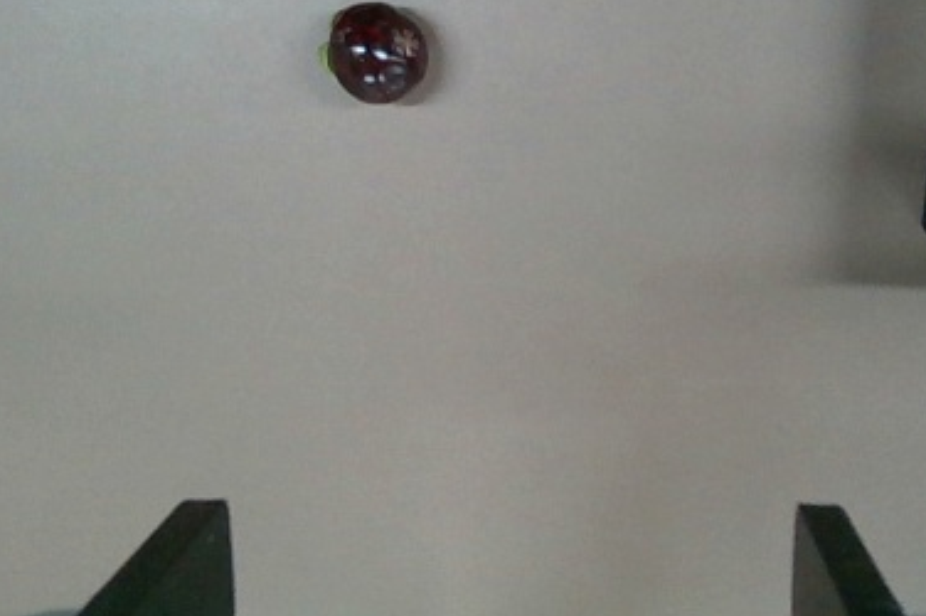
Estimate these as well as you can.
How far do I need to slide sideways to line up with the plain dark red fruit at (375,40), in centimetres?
10.5 cm left, approximately.
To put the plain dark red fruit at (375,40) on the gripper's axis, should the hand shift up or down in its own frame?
Go up.
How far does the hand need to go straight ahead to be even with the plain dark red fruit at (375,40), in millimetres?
Estimated 407 mm.
